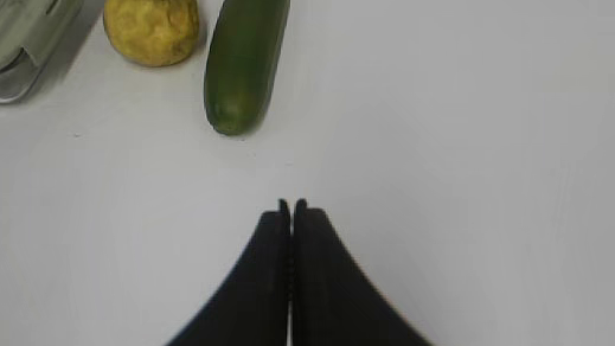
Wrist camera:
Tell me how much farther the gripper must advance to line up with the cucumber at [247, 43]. 297 millimetres
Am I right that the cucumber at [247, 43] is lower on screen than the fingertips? No
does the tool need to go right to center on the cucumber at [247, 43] No
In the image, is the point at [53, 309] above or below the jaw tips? Below
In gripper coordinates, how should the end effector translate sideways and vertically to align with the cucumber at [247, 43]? Left 25 millimetres, then down 41 millimetres
